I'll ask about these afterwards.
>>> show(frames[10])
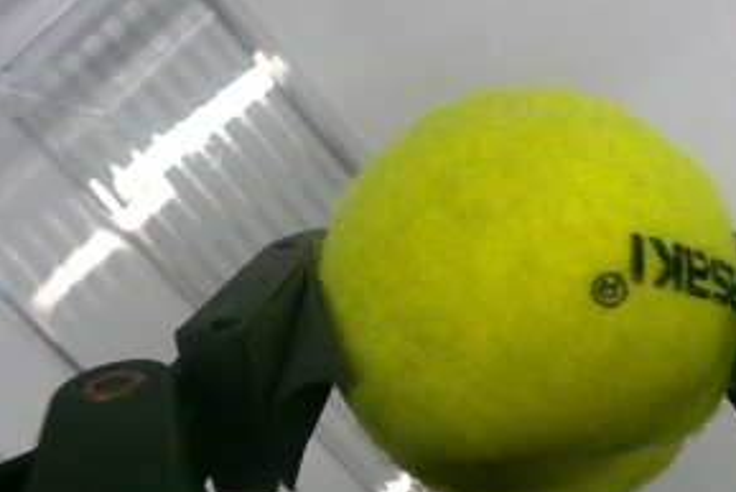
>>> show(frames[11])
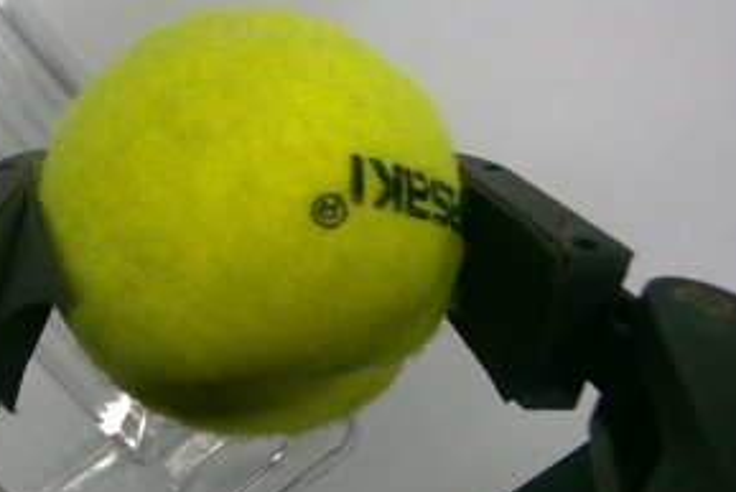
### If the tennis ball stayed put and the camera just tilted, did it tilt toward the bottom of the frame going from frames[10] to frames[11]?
Yes

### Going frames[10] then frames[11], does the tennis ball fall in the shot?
No

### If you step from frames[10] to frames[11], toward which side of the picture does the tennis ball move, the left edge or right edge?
Left edge

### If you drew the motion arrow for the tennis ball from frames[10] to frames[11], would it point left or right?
Left

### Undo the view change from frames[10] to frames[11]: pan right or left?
Left

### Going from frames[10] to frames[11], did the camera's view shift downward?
Yes

